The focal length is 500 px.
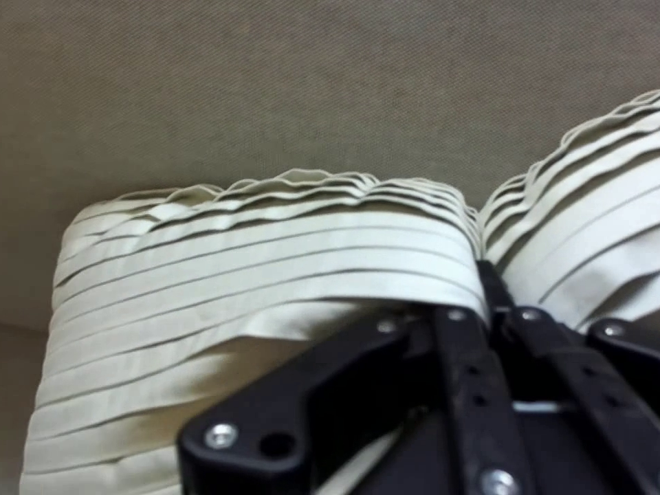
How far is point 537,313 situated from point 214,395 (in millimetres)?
93

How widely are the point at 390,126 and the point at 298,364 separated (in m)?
0.164

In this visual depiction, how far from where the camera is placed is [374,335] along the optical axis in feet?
0.382

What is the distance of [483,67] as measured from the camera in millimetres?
219

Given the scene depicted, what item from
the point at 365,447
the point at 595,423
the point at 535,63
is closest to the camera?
the point at 595,423

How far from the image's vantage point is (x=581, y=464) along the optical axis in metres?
0.080

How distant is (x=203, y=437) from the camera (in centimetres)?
8.7

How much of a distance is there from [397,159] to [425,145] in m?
0.017

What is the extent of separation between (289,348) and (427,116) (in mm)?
143

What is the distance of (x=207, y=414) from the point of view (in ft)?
0.306

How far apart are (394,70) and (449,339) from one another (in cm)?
15.1

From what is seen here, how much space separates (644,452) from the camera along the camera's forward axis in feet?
0.232

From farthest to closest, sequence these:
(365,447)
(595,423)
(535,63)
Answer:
1. (535,63)
2. (365,447)
3. (595,423)

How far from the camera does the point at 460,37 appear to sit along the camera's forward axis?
0.694 feet

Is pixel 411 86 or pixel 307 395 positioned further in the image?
pixel 411 86

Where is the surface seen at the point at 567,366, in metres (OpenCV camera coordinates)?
(0.046, 0.023, 0.096)

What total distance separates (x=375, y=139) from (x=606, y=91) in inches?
4.21

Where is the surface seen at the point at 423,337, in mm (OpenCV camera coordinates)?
(23, 22, 124)

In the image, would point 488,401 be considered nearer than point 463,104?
Yes

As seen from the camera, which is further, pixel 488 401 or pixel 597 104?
pixel 597 104

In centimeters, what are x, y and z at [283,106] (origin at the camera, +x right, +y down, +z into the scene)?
(-2.2, -6.8, 24.4)

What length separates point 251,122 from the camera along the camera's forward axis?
0.253 meters

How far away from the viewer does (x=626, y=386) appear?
0.089m
